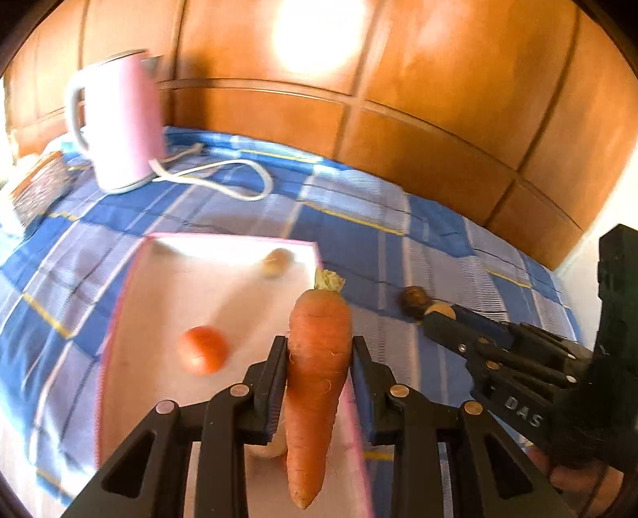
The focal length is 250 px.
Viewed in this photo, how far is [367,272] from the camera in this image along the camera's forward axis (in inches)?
12.08

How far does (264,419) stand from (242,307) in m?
0.172

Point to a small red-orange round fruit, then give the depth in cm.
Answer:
(202,349), 15.6 cm

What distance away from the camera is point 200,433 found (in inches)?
2.26

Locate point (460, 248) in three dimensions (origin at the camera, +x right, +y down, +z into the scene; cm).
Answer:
(24.6, -2.3, 38.6)

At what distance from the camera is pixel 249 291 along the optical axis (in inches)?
9.49

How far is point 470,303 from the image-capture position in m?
0.314

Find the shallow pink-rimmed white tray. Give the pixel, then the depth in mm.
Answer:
[124,294], 170 mm

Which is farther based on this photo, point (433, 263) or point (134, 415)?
point (433, 263)

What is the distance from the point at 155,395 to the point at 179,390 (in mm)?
23

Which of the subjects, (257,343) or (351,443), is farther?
(257,343)

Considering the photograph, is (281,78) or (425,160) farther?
(425,160)

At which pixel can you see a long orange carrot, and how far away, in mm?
[318, 383], 94 mm

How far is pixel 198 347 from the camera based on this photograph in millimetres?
156

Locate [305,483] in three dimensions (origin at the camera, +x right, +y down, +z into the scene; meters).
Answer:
(-0.006, 0.104, 0.081)

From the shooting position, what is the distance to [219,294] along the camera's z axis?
9.03 inches

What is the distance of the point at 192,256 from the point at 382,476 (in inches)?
11.26

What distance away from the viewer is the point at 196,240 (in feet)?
0.794

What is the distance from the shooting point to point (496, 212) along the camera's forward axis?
476mm

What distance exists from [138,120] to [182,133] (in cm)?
16.9
